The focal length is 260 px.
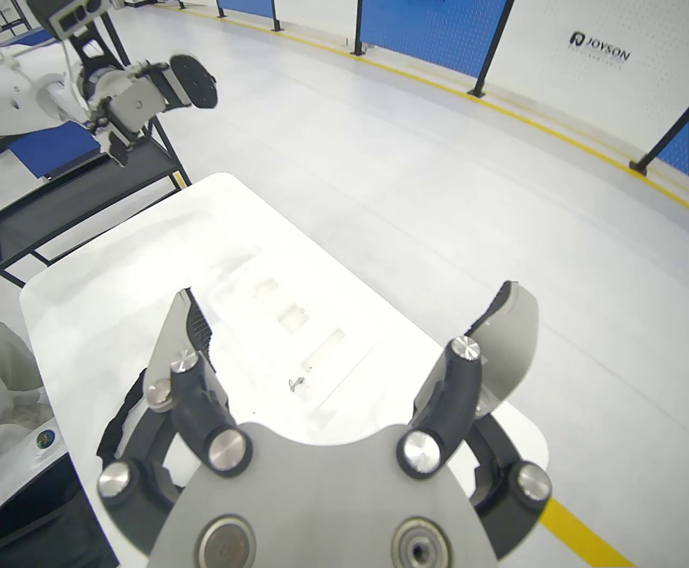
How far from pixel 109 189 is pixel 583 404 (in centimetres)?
203.2

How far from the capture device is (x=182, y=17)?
2726 millimetres

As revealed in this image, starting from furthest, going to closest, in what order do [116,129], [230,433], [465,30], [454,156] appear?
1. [465,30]
2. [454,156]
3. [116,129]
4. [230,433]

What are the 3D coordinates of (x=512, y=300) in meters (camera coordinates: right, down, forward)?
(0.061, 0.010, 0.087)

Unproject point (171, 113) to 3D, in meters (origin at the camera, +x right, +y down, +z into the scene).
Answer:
(-1.160, -1.117, 1.758)

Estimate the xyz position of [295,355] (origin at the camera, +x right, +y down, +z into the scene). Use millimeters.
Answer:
(-72, 149, 453)

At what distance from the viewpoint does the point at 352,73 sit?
2089mm

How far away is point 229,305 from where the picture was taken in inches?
19.45

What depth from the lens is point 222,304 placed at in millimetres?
494

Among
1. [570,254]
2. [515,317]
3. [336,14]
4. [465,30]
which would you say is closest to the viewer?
[515,317]

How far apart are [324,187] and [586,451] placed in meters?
1.606

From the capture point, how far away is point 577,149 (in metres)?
1.867

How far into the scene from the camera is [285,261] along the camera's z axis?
550 mm

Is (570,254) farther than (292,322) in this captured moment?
Yes

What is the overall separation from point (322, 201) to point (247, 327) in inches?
39.83

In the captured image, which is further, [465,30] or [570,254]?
[465,30]

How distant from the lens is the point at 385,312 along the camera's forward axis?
19.73 inches

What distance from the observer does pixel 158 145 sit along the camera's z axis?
108.8cm

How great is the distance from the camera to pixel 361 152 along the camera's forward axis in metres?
1.587

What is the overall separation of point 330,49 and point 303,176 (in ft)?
5.754

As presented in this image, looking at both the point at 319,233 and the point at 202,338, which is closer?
the point at 202,338

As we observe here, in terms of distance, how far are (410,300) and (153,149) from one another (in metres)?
1.289

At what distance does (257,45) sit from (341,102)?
1248mm
